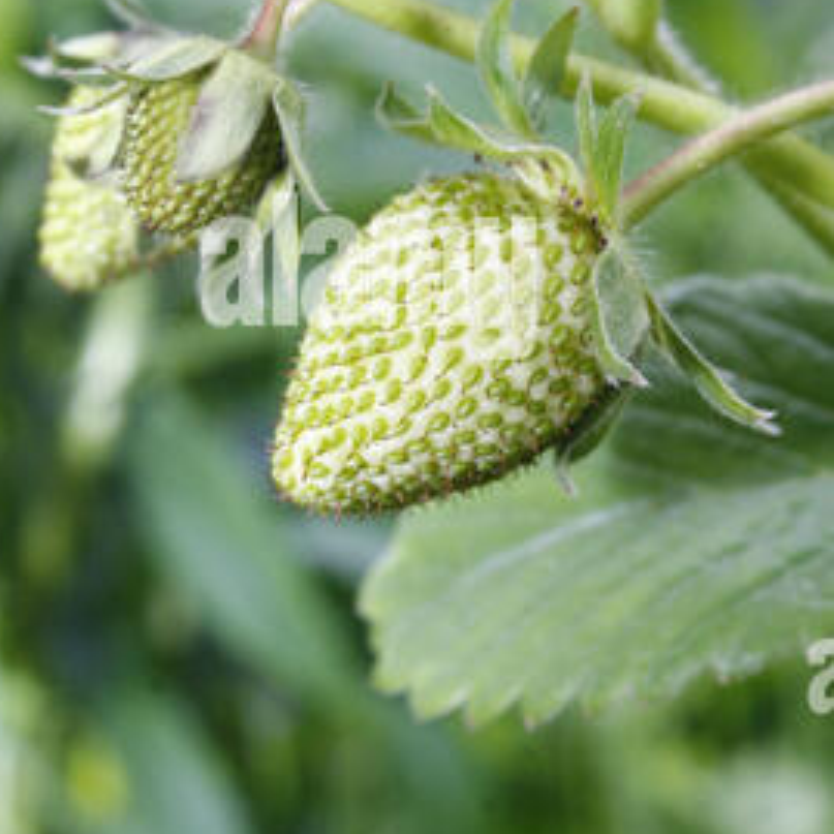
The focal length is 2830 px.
Set the gripper width for the unripe green strawberry at column 444, row 348: how wide is it? Answer in a sentence. In reality, the unripe green strawberry at column 444, row 348 is 0.021 meters wide.
I'd like the real length of the unripe green strawberry at column 444, row 348, please. Answer in a sentence. A ruler laid along the unripe green strawberry at column 444, row 348 would read about 0.030 meters.
What is the true 3D distance from the smaller green strawberry at column 85, row 203 to the green sepal at column 503, row 63? Answer in a sentence. Taking depth into account, the smaller green strawberry at column 85, row 203 and the green sepal at column 503, row 63 are 0.039 meters apart.
